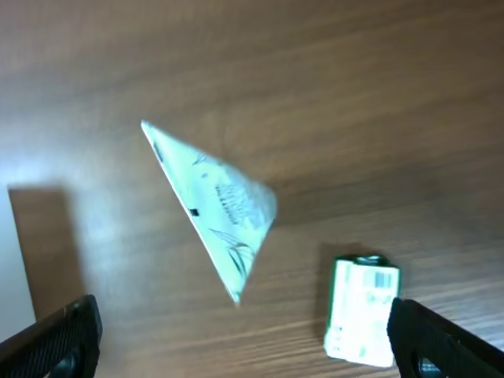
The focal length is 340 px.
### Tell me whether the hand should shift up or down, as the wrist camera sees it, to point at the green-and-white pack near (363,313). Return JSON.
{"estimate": "down"}

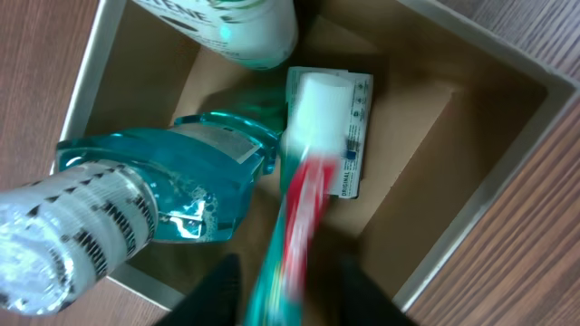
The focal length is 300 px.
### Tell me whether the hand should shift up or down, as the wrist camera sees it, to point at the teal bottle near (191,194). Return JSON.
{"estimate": "up"}

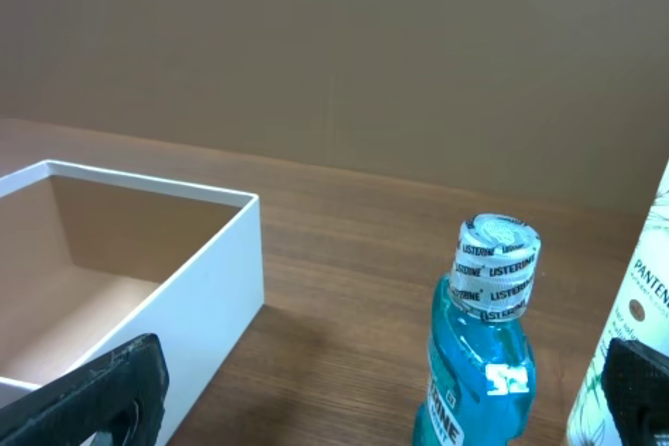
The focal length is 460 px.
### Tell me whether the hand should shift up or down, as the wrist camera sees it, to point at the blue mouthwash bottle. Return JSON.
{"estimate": "down"}

